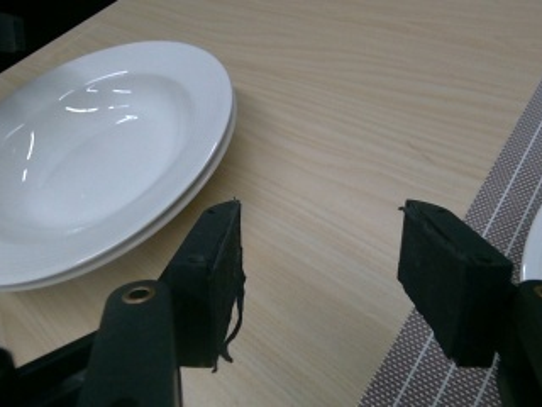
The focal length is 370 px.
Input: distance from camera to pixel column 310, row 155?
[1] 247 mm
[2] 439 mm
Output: 1
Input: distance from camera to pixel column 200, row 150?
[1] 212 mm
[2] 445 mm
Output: 1
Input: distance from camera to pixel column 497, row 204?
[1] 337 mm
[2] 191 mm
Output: 2
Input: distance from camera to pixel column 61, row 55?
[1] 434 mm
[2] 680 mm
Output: 1
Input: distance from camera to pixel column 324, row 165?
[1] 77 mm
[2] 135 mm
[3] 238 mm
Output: 3
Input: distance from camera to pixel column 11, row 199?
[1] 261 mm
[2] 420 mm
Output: 1
